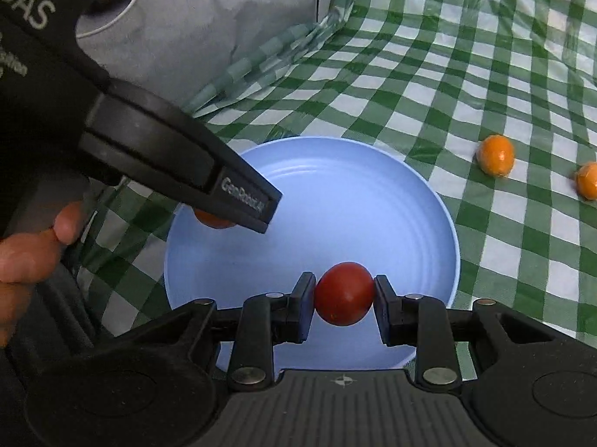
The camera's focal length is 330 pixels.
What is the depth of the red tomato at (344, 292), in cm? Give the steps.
True span ≈ 2.7 cm
Opposite edges: (344, 262), (344, 325)
Apparent span = 325 − 262 = 63 px
Depth = focal length × true span / apparent span = 330 × 2.7 / 63 = 14.1 cm
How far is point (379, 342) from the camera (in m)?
0.182
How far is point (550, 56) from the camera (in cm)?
38.4
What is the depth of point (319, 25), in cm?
42.7
